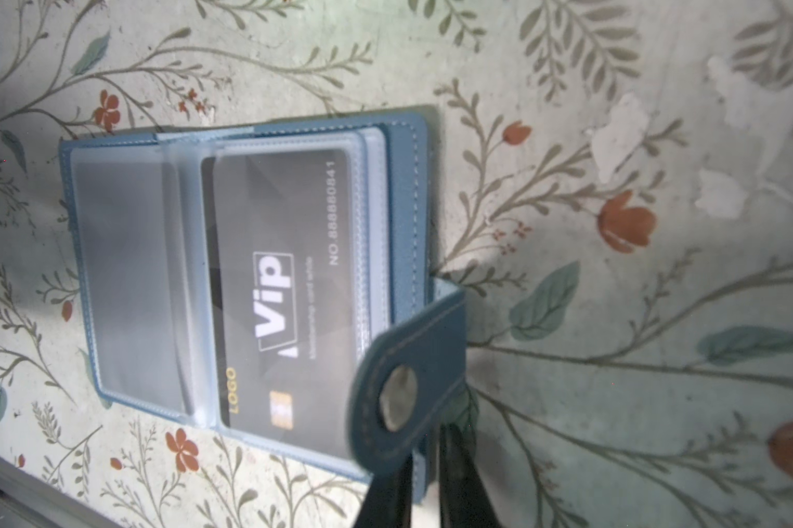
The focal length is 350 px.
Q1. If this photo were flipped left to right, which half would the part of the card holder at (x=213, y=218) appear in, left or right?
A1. right

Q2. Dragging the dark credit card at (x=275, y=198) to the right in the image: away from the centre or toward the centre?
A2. toward the centre

